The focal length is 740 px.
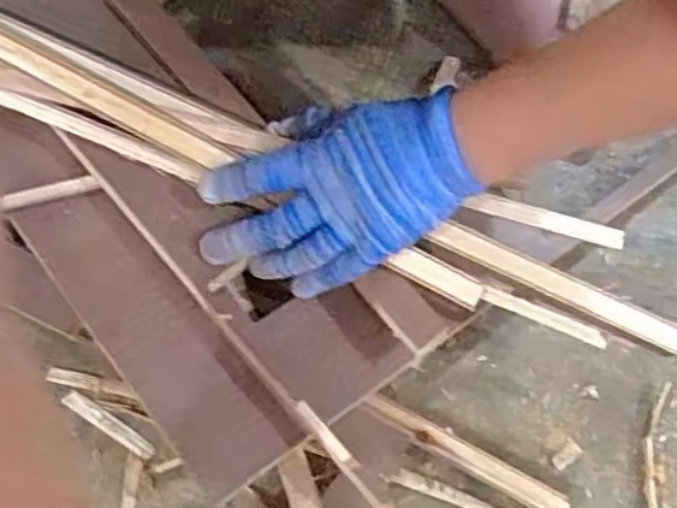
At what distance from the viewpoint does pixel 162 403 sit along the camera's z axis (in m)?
0.418

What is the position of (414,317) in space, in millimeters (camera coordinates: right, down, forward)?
(45, 38, 436)

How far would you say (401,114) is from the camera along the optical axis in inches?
16.54

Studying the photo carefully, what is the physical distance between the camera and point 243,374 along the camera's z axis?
1.425 ft

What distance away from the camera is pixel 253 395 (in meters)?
0.433

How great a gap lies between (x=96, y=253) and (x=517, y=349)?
293mm

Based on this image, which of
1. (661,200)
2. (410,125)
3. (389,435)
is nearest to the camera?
(410,125)

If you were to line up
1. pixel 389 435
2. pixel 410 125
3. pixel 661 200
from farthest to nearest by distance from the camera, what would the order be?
pixel 661 200
pixel 389 435
pixel 410 125

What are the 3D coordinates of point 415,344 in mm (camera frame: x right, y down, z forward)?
(45, 54, 433)

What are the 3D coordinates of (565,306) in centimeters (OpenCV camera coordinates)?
(13.3, 3.1, 43.3)

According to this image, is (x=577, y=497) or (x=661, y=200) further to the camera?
(x=661, y=200)

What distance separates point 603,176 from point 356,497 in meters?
0.309

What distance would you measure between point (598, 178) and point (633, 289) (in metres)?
0.090

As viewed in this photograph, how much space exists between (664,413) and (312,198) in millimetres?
289

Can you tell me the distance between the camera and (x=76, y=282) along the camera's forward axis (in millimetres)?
452

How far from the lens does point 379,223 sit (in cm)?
41.6

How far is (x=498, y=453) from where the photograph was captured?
0.487 metres

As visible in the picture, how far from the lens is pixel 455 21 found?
64.5cm

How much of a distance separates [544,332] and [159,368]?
272 mm

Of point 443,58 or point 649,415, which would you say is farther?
point 443,58

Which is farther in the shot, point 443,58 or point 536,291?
point 443,58

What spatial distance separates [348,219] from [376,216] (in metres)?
0.016

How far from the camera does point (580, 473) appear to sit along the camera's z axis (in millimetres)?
484
